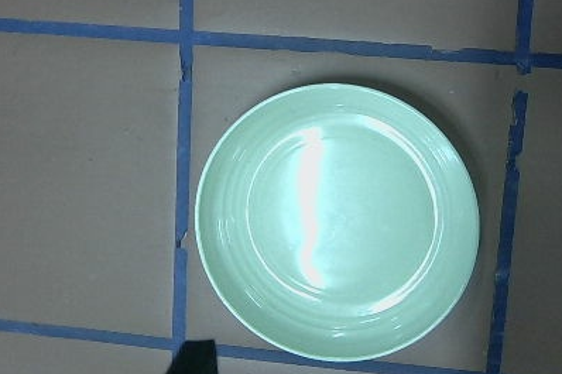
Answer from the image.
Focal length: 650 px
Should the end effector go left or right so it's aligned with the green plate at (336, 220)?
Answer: Left
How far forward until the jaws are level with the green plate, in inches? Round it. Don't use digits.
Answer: Thirteen inches
